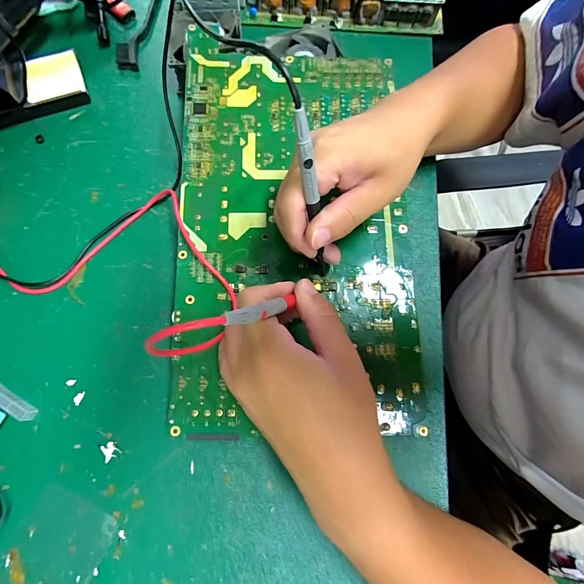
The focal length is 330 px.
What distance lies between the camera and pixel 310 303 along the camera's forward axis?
20.8 cm

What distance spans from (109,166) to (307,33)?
0.262m

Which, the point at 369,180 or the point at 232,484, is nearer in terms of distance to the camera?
the point at 369,180

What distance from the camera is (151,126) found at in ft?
1.185

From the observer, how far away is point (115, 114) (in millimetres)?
366

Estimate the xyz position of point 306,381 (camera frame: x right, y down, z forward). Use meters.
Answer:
(0.007, 0.047, 0.171)

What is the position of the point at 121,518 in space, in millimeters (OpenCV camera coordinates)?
(-133, 177, 246)

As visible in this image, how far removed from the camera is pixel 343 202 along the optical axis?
8.47 inches

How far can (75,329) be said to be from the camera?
28.7cm

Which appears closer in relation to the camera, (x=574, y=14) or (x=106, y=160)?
(x=574, y=14)

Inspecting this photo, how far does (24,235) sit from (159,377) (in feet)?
0.667

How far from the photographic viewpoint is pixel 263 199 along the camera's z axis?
11.33 inches

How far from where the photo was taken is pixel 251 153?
0.294m

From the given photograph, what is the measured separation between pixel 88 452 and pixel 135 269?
0.534 feet

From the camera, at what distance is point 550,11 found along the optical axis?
28.5cm

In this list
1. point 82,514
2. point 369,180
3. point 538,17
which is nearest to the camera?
point 369,180

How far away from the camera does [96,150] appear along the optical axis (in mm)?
348

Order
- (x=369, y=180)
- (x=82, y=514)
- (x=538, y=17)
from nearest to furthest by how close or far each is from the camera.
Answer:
(x=369, y=180)
(x=82, y=514)
(x=538, y=17)

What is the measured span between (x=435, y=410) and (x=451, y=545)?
0.373 ft

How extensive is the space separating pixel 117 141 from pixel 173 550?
0.392m

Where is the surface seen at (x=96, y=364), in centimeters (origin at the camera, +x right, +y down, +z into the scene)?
(-17.3, 6.4, 28.0)

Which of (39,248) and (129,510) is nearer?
(129,510)

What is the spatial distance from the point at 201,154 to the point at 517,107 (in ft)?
0.986
